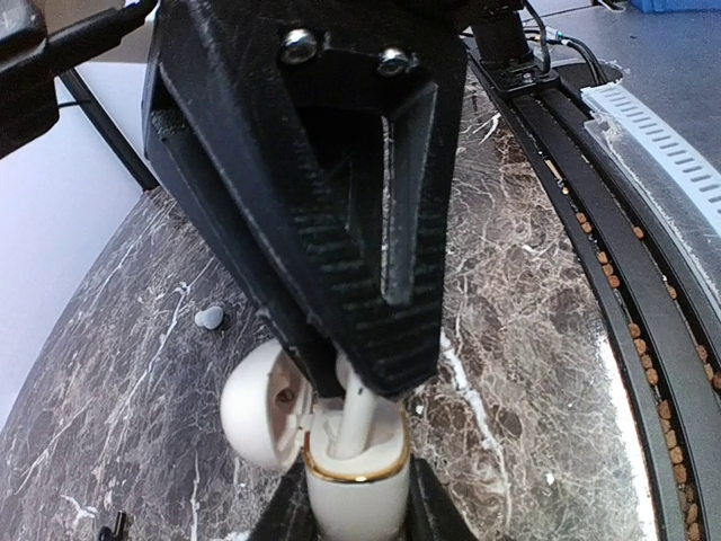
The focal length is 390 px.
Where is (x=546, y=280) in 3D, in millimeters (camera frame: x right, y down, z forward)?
(107, 4, 193)

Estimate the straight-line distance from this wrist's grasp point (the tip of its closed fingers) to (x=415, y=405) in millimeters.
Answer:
94

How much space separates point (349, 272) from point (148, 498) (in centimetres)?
24.7

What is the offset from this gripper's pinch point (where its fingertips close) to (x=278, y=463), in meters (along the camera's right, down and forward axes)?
(-0.017, -0.017, -0.024)

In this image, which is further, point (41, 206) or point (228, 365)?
point (41, 206)

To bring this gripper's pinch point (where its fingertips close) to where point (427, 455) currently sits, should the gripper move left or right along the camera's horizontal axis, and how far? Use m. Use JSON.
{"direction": "right", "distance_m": 0.032}

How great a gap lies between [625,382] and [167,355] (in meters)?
0.327

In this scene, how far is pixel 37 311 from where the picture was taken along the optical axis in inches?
20.10

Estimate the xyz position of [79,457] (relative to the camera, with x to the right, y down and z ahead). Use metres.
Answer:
(-0.245, 0.166, 0.260)

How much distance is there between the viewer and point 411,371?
2.65 inches

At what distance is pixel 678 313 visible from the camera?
0.463 feet

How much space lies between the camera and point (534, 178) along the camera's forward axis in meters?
0.252

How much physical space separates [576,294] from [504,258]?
0.051 meters

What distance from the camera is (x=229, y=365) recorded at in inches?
10.24

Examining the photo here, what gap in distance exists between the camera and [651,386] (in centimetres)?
13.3

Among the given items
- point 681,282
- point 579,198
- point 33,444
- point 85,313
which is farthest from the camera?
point 85,313

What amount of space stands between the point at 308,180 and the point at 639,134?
29.7cm

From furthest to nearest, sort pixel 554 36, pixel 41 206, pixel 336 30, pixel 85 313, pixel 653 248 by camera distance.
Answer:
pixel 41 206 > pixel 85 313 > pixel 554 36 > pixel 653 248 > pixel 336 30

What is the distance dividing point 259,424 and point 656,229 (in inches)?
9.01

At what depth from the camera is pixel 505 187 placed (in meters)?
0.260

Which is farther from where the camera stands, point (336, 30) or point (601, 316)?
point (601, 316)

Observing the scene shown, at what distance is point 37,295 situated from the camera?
517 millimetres

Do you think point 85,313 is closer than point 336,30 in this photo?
No

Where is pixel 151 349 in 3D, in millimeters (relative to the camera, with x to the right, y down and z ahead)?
(-185, 72, 320)

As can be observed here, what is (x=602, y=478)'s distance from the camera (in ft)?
0.381

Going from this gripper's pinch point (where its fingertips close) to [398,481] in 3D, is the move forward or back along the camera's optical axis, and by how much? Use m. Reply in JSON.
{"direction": "back", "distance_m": 0.027}

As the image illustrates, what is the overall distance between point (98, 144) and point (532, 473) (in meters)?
0.934
